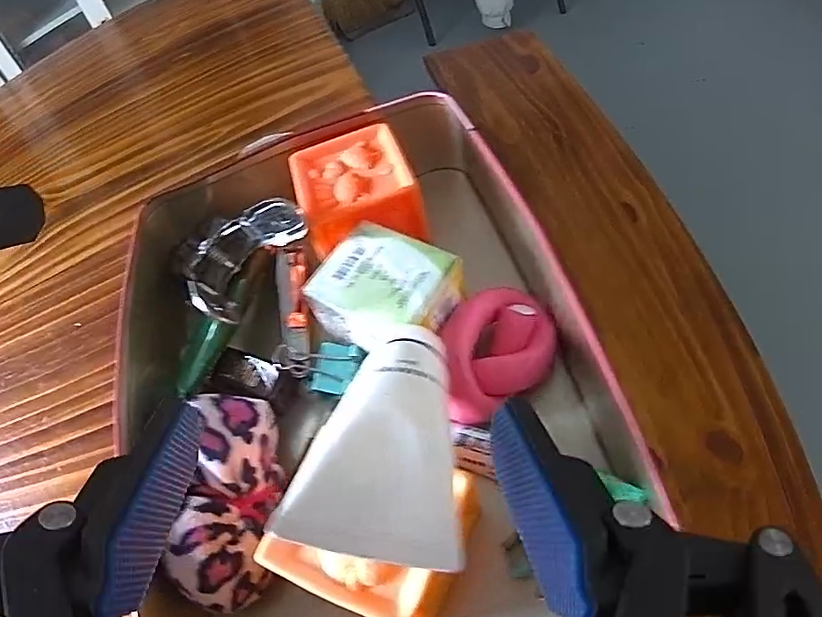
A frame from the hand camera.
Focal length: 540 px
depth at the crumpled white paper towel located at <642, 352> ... crumpled white paper towel not visible
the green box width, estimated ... 2.3 inches
